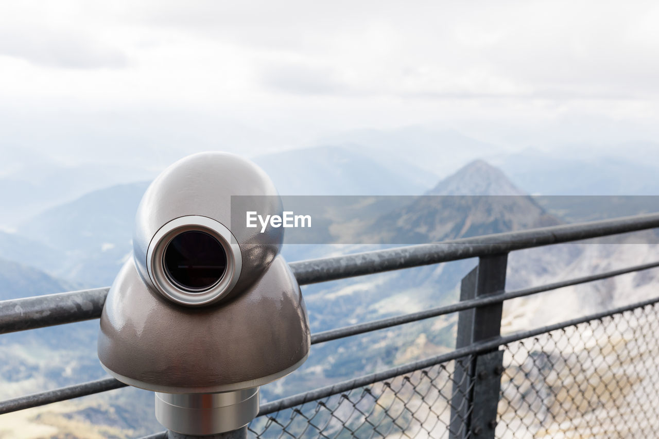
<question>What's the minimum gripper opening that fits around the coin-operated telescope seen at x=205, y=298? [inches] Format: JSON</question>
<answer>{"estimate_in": 9.8}</answer>
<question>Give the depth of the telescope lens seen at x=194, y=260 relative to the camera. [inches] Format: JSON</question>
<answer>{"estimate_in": 40.6}</answer>
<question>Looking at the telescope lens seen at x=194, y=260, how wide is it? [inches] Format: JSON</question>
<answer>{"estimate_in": 3.1}</answer>
